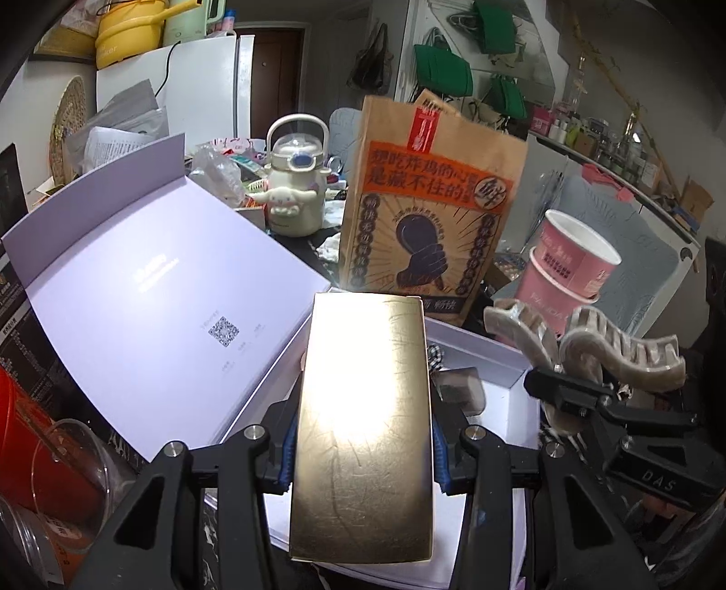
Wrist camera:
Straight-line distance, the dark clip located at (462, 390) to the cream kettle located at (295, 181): 0.34 m.
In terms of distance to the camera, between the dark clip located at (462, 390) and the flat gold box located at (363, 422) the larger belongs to the dark clip.
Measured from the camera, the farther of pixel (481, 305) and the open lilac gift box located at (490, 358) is pixel (481, 305).
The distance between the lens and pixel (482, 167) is 0.20 m.
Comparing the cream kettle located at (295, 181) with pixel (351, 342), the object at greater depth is the cream kettle located at (295, 181).
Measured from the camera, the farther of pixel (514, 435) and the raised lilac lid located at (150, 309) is pixel (514, 435).
